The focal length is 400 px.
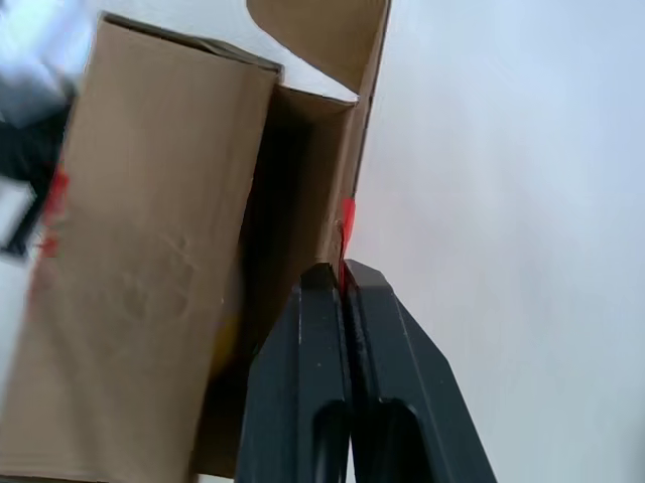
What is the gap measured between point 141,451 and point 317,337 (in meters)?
0.07

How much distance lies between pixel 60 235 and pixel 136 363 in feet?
0.12

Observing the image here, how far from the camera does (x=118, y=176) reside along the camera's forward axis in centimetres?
10.2

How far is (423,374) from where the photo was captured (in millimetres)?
61

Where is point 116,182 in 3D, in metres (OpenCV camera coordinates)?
(-0.052, -0.015, 0.102)

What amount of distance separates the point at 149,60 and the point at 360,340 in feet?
0.30

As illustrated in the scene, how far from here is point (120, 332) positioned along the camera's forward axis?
99 millimetres

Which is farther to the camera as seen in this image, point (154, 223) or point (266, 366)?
point (154, 223)

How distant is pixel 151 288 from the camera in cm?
10.1

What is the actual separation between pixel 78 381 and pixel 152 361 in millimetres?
18

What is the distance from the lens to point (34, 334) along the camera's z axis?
9.6 cm

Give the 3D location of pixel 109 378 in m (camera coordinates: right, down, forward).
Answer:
(-0.051, 0.034, 0.096)

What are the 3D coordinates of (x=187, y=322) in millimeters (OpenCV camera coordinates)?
(-33, 21, 101)

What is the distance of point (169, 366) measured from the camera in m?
0.10

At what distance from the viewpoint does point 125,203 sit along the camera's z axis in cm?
10.2

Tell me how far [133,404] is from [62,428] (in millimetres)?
17

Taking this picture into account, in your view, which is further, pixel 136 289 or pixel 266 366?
pixel 136 289

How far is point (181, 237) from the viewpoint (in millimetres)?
105

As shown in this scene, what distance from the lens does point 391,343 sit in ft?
0.21
